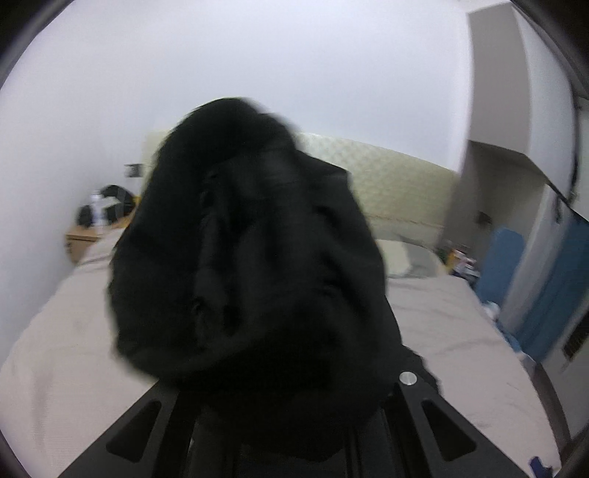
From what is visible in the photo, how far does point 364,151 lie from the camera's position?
98.3 centimetres

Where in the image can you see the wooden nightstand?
(83, 239)

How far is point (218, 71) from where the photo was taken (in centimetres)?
84.0

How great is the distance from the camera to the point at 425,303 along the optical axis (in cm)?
72.7

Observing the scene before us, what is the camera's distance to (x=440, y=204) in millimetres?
1080

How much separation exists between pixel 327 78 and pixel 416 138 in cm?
57.5

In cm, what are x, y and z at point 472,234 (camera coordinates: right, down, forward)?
(123.3, -15.2, 118.7)

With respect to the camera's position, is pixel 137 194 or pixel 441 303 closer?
pixel 441 303

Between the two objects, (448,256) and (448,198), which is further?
(448,256)

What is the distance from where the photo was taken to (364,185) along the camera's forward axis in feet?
3.442

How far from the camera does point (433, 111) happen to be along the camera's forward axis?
0.897 m

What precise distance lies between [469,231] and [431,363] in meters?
1.135

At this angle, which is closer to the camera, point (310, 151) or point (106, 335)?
point (106, 335)

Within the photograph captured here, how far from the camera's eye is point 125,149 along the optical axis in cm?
101.6

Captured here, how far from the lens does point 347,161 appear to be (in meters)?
1.012

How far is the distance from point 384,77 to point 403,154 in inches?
17.62

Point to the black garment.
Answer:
[250,257]

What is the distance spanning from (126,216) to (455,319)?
1.673 metres

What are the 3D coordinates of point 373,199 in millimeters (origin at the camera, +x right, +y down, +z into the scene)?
(413, -290, 1076)
